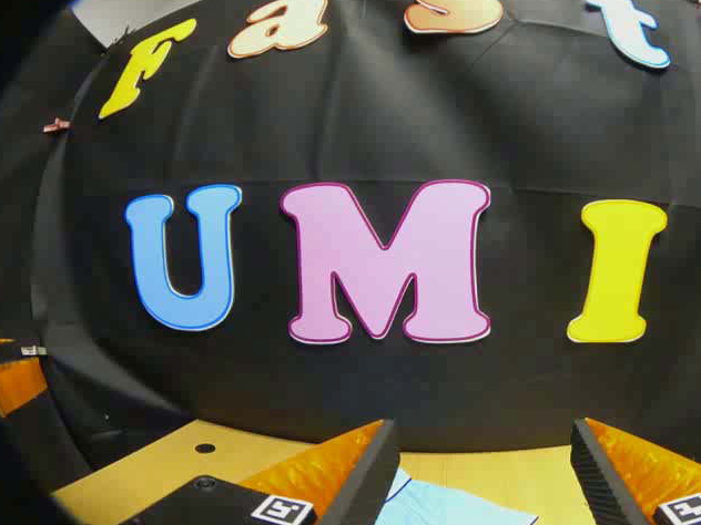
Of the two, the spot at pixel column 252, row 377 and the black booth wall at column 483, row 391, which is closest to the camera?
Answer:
black booth wall at column 483, row 391
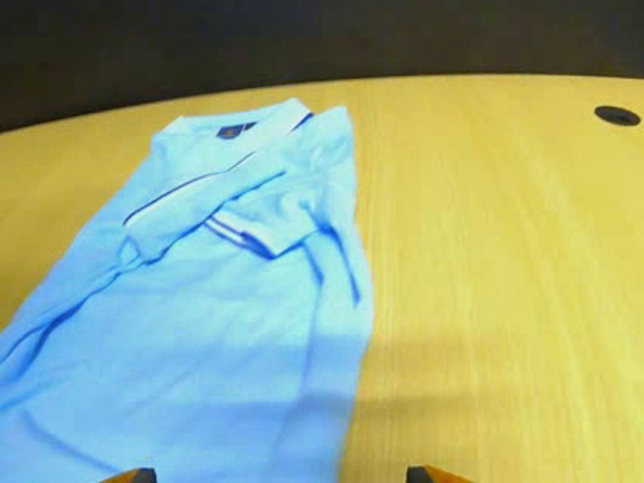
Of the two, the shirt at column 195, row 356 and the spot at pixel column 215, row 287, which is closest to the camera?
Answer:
shirt at column 195, row 356
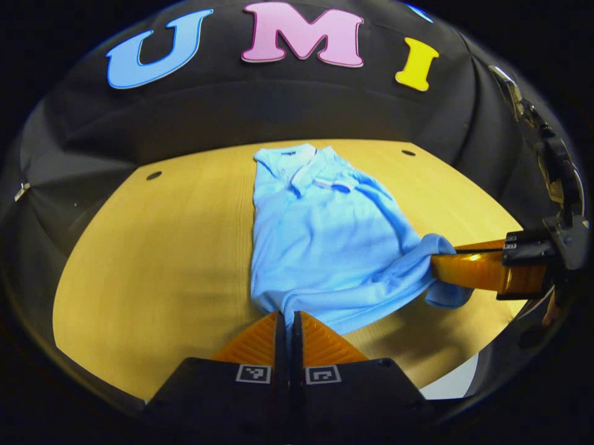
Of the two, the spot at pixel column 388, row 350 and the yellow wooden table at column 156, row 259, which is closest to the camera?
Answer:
spot at pixel column 388, row 350
